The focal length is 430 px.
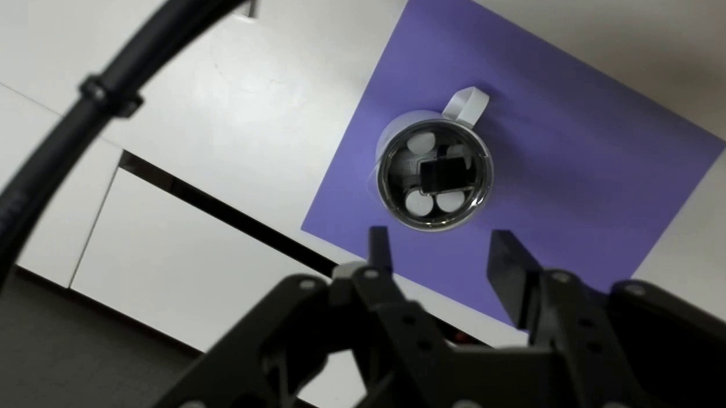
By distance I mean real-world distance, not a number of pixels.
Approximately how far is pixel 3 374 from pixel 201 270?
210mm

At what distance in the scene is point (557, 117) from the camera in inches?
15.43

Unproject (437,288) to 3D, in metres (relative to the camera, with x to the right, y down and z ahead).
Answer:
(0.078, 0.089, 0.444)

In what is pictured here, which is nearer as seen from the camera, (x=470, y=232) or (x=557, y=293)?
(x=557, y=293)

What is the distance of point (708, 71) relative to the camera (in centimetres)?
37.9

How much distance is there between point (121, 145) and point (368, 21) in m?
0.26

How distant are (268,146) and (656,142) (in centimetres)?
36.3

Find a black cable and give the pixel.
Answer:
[78,130]

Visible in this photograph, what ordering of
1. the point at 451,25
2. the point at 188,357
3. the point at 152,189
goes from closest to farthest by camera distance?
the point at 451,25 → the point at 152,189 → the point at 188,357

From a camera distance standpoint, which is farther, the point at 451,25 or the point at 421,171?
the point at 451,25

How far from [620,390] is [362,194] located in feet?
1.14

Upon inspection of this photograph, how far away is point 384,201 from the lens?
0.32 meters

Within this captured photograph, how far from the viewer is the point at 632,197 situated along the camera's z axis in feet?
1.35

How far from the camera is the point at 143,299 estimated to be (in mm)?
458

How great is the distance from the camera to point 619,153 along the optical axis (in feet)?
1.31

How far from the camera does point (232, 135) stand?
40.5 cm

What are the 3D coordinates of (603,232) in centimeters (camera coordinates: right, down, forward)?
(23.9, 2.8, 42.3)

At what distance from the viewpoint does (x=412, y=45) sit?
377 mm
